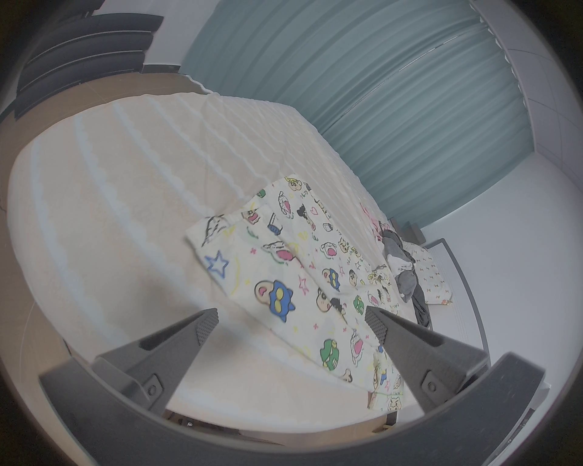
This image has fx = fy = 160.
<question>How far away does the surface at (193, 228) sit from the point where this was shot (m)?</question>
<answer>0.141</answer>
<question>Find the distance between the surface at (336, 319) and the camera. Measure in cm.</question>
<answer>22.3</answer>
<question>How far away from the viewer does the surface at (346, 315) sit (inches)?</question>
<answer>9.3</answer>
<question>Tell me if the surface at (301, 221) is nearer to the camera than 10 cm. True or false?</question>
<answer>false</answer>
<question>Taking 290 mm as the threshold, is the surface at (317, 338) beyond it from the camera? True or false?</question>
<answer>false</answer>
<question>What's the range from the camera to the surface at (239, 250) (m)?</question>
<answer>0.170</answer>
